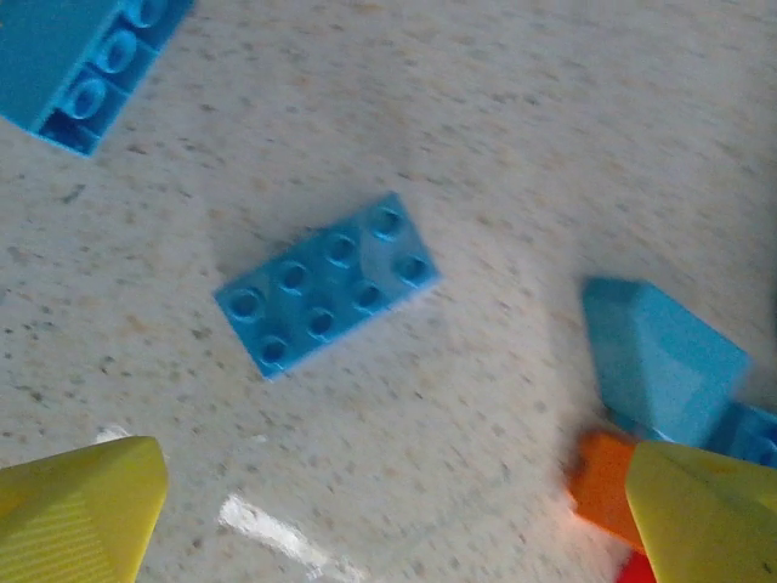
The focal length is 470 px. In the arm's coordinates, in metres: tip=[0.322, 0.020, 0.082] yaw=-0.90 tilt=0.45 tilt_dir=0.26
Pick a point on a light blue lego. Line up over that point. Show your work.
Light blue lego: at (359, 266)
Where the gripper would land: (355, 375)
Error right in the image ~ -0.001 m
Error up in the image ~ 0.038 m
Image right, in the arm's axes = (cos(yaw), sin(yaw)) = (cos(-0.90), sin(-0.90)) = (0.622, -0.783)
Image up, in the arm's axes = (-sin(yaw), cos(yaw)) = (0.783, 0.622)
Move = error right * image right + error up * image up = -0.001 * (0.622, -0.783) + 0.038 * (0.783, 0.622) = (0.029, 0.024) m
Target = tip + move = (0.322, 0.020) + (0.029, 0.024) = (0.351, 0.044) m
Length of the move = sqrt(0.029**2 + 0.024**2) = 0.038 m
Lined up before moving (within 0.02 m)? 0.038 >= 0.02, so no
